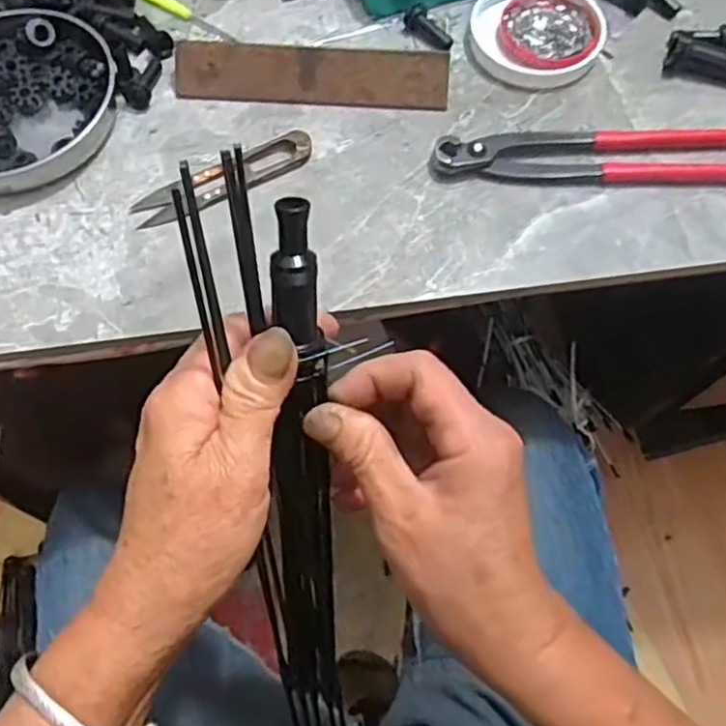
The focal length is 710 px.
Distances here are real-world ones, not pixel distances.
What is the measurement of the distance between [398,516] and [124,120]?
336 mm

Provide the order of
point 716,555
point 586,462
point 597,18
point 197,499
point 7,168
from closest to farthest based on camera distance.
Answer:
point 197,499, point 7,168, point 597,18, point 586,462, point 716,555

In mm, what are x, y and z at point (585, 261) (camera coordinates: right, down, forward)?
(130, -62, 427)

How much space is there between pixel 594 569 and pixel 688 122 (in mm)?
316

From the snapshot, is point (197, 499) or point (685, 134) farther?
point (685, 134)

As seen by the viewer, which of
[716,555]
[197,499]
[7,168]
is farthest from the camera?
[716,555]

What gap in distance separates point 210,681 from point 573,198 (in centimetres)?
43.9

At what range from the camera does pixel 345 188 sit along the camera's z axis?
442 mm

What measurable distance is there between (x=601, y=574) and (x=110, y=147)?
452 millimetres

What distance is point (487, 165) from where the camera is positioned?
44.5cm

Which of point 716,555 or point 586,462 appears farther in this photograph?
point 716,555

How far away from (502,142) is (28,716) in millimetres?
384

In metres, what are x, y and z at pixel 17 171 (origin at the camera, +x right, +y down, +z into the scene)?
(-0.217, -0.120, 0.422)

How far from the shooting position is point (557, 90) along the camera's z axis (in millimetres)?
479

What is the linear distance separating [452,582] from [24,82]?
0.419 m

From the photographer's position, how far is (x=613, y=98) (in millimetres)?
485

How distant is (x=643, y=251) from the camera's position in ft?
1.415

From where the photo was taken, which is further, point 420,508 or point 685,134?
point 685,134

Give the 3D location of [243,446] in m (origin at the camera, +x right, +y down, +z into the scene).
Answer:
(-0.045, 0.030, 0.264)

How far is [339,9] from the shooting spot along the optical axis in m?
0.507

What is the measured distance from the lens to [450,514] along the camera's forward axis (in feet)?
0.890

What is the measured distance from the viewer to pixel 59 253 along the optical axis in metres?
0.418

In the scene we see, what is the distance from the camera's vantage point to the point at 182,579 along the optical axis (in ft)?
0.837
